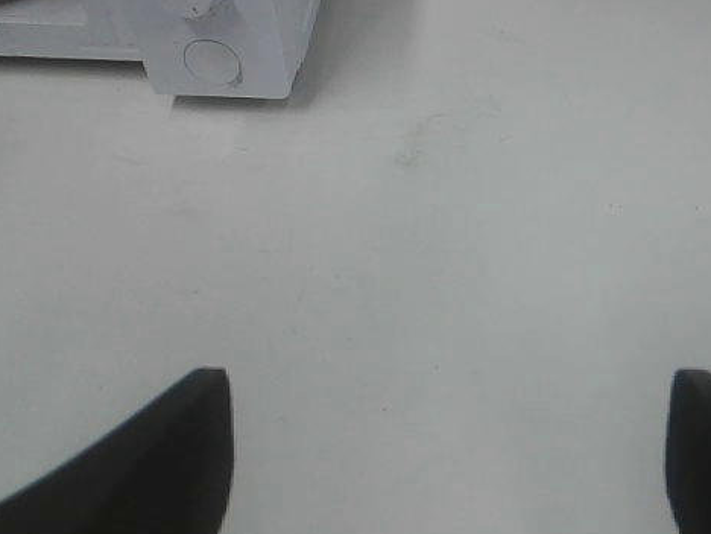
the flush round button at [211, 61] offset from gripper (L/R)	Left: 14.8 cm.
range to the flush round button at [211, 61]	49.7 cm.
